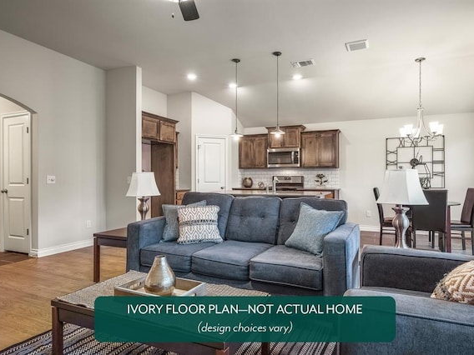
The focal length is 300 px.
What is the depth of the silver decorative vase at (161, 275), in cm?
161.6
